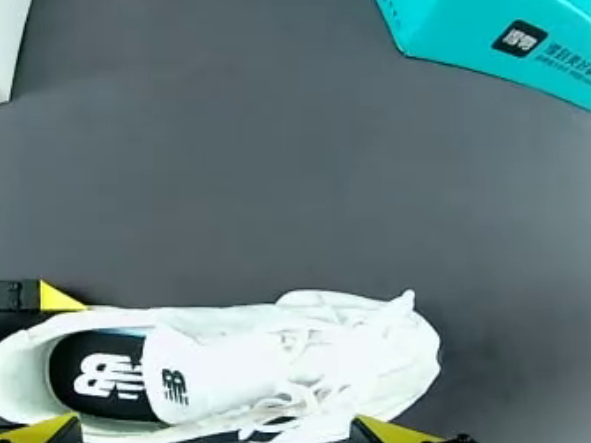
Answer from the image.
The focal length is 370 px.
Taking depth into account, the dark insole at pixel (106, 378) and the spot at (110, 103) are 23.3 centimeters apart.
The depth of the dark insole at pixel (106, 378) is 19.9 centimeters.
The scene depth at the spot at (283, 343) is 18.1 centimeters.
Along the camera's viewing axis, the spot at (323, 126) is 32.0 centimeters out.
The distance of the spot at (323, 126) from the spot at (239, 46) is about 11.3 centimeters.
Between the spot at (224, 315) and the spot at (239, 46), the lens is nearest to the spot at (224, 315).
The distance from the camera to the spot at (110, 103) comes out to 28.9 centimeters.
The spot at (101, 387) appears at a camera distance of 19.7 centimeters.
